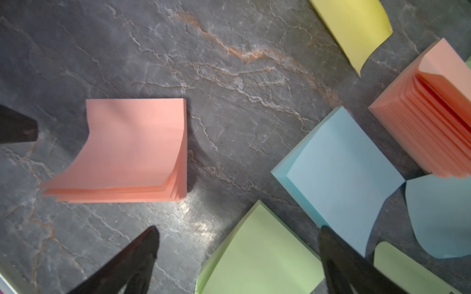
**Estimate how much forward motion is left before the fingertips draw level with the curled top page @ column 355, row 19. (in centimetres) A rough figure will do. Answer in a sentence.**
In the pointing direction, the distance still to close between the jaws and the curled top page @ column 355, row 19 is 10 centimetres.

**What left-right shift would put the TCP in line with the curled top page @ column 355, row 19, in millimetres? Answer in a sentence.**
The left/right gap between the gripper fingers and the curled top page @ column 355, row 19 measures 98 millimetres to the right.

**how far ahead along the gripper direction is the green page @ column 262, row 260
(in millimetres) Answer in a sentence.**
The green page @ column 262, row 260 lies ahead of the gripper tips, along the gripper axis, by 17 millimetres.

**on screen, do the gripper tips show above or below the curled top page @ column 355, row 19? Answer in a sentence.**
In the 2D image, the gripper tips are below the curled top page @ column 355, row 19.

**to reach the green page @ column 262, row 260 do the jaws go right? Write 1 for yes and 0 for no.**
1

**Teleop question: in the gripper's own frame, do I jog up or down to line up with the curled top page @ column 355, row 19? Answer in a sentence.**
To aim directly at the curled top page @ column 355, row 19, the end effector must shift, in its own frame, up.

